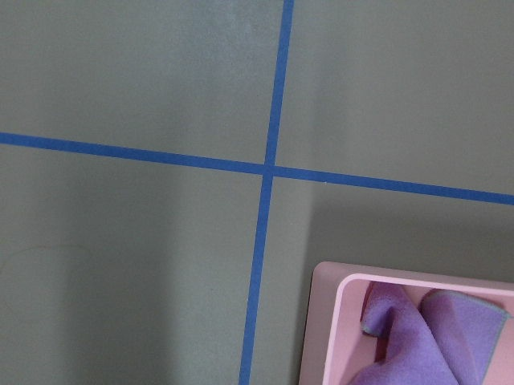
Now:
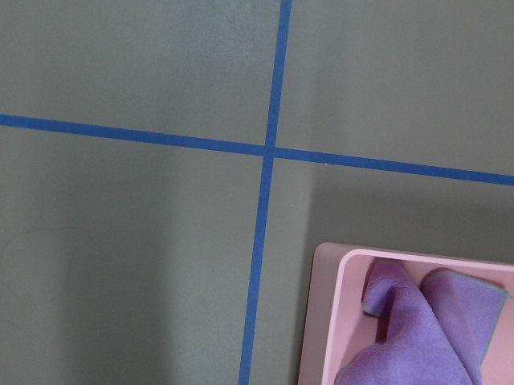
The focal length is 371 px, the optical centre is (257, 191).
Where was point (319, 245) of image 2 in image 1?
[318, 265]
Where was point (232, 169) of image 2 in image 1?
[232, 188]
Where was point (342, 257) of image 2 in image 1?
[341, 281]
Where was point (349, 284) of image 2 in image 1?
[348, 303]
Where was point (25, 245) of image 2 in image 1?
[25, 263]
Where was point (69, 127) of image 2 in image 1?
[70, 145]
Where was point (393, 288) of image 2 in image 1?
[392, 309]
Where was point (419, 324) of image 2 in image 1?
[418, 347]
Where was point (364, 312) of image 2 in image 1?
[363, 332]
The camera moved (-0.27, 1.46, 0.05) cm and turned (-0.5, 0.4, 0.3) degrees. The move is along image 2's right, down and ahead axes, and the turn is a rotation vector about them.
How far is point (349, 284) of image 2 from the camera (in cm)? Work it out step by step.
Same point in image 1: (348, 303)
Lens distortion: small
Without the rotation = (348, 303) rotated by (0.5, -0.4, -0.3) degrees = (346, 299)
Shift in y = 299 - 284 = 15 px
Pixels from centre = 299 - 191 = 108 px
Depth = (focal length * move down - pixels from centre * move ahead) / shift = (371 * 1.46 - 108 * 0.05) / 15 = (541.66 - 5.4) / 15 = 536.26 / 15 = 35.8 cm
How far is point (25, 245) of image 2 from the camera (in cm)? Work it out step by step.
Same point in image 1: (25, 263)
Lens distortion: small
Without the rotation = (25, 263) rotated by (0.5, -0.4, -0.3) degrees = (22, 261)
Shift in y = 261 - 245 = 16 px
Pixels from centre = 261 - 191 = 70 px
Depth = (focal length * move down - pixels from centre * move ahead) / shift = (371 * 1.46 - 70 * 0.05) / 16 = (541.66 - 3.5) / 16 = 538.16 / 16 = 33.6 cm
